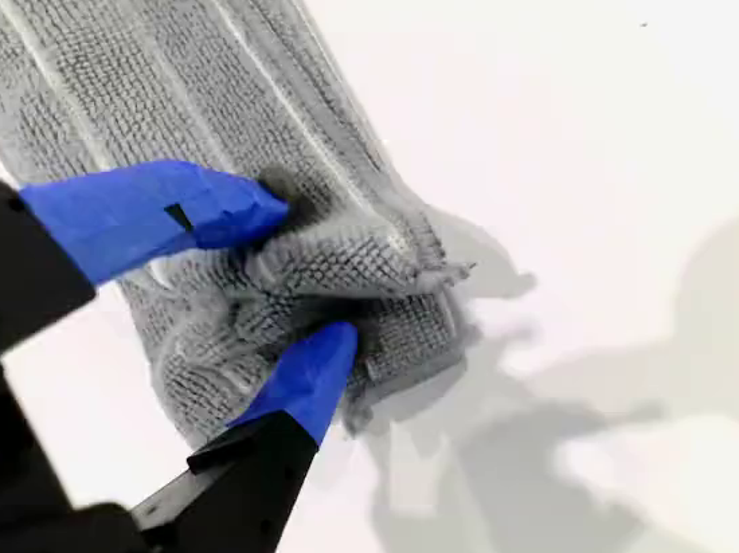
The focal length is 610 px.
distance camera the counter at 605,108
Answer in a sentence.
The camera is 12.7 centimeters from the counter at 605,108.
distance camera point 657,254
Answer in a sentence.
The camera is 13.2 centimeters from point 657,254.
distance camera point 317,157
Answer in a sentence.
The camera is 13.8 centimeters from point 317,157.
distance camera point 509,169
Answer in a sentence.
The camera is 13.8 centimeters from point 509,169.
distance camera point 655,110
Answer in a sentence.
The camera is 12.4 centimeters from point 655,110.
distance camera point 702,138
Answer in a sentence.
The camera is 12.3 centimeters from point 702,138.
How much distance separates the camera from point 284,91? Answer in a sentence.
It's about 14.0 centimeters away.
Tell me the distance from the camera to point 507,270. Tell me briefly.
14.5 centimeters or so.
